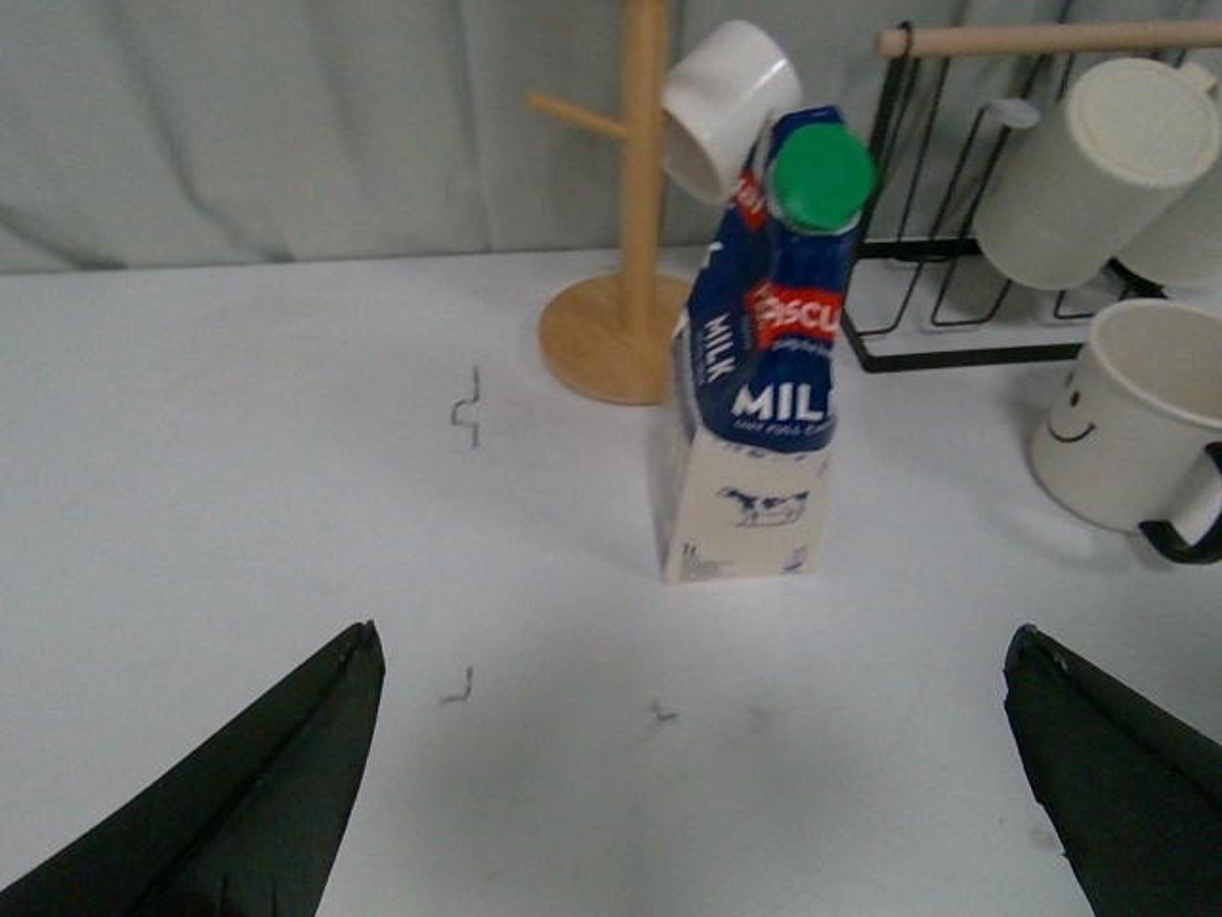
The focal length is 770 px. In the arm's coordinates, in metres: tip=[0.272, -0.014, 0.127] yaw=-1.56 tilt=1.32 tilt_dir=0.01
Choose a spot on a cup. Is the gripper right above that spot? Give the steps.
Cup: at (1127, 449)
Going straight down, the gripper lands: below the image
Offset right in the image: about 0.235 m
Offset up in the image: about 0.201 m
Image right, in the arm's axes = (cos(yaw), sin(yaw)) = (cos(-1.56), sin(-1.56)) = (0.011, -1.000)
Image up, in the arm's axes = (-sin(yaw), cos(yaw)) = (1.000, 0.011)
Move = offset right * image right + offset up * image up = 0.235 * (0.011, -1.000) + 0.201 * (1.000, 0.011) = (0.204, -0.233) m
Goal = tip + move = (0.272, -0.014) + (0.204, -0.233) = (0.476, -0.247) m
Distance to move = sqrt(0.204^2 + (-0.233)^2) = 0.310 m
Lined up (within 0.02 m)? 0.310 >= 0.02, so no
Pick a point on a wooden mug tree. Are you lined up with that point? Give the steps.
Wooden mug tree: at (604, 333)
Going straight down, the gripper lands: below the image
Offset right in the image: about -0.010 m
Offset up in the image: about 0.343 m
Image right, in the arm's axes = (cos(yaw), sin(yaw)) = (cos(-1.56), sin(-1.56)) = (0.011, -1.000)
Image up, in the arm's axes = (-sin(yaw), cos(yaw)) = (1.000, 0.011)
Move = offset right * image right + offset up * image up = -0.010 * (0.011, -1.000) + 0.343 * (1.000, 0.011) = (0.343, 0.014) m
Goal = tip + move = (0.272, -0.014) + (0.343, 0.014) = (0.615, 0.000) m
Distance to move = sqrt(0.343^2 + 0.014^2) = 0.343 m
Lined up (within 0.02 m)? 0.343 >= 0.02, so no
